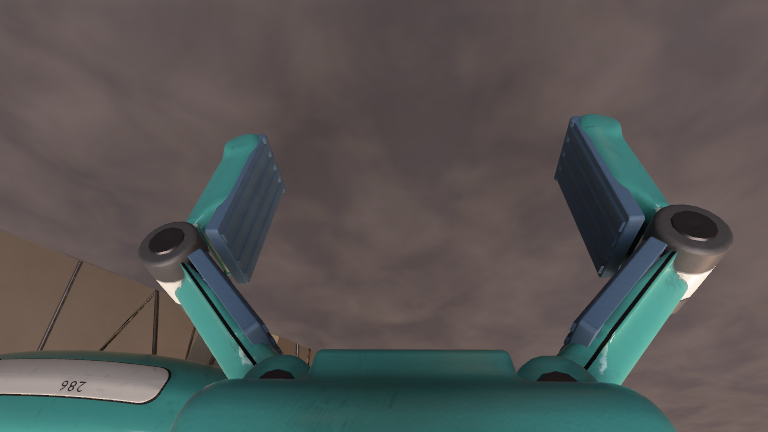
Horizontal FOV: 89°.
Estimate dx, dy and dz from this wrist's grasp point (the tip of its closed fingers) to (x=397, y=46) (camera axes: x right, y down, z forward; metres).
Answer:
(-0.005, -0.040, 0.008)

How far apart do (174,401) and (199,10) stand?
37.8 centimetres

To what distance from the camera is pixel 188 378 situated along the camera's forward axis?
406 mm

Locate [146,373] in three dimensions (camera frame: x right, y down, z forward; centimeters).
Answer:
(-23.8, 15.8, 39.3)

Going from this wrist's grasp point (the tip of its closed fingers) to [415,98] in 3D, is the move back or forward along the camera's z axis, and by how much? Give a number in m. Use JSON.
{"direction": "forward", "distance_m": 0.022}

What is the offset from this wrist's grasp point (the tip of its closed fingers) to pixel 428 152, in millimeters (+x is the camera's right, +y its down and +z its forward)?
(10, -7, 40)

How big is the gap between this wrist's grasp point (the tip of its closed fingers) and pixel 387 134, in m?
0.038

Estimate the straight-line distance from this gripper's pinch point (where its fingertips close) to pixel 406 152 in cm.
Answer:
4.2

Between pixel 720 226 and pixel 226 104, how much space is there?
165mm

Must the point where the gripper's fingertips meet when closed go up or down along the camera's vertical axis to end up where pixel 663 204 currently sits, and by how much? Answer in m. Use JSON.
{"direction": "down", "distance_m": 0.019}

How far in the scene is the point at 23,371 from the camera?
38.7 centimetres

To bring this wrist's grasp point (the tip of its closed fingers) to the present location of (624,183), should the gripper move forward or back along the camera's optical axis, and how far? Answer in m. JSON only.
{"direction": "back", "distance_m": 0.037}

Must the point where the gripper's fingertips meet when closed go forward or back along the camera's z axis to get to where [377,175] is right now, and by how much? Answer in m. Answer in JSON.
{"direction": "forward", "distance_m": 0.051}

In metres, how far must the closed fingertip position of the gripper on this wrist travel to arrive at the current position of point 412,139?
0.038

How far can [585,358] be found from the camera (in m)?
0.075

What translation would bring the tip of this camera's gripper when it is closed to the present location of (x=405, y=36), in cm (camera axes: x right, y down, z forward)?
(-0.3, -4.3, 0.5)

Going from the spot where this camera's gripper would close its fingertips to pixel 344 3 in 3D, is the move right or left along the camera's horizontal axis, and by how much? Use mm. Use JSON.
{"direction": "left", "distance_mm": 24}

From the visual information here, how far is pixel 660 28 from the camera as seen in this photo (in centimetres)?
13.3

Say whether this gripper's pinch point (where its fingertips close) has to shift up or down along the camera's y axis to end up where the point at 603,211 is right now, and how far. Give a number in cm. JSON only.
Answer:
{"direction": "down", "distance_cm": 2.0}

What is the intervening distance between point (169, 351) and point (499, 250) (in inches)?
59.55
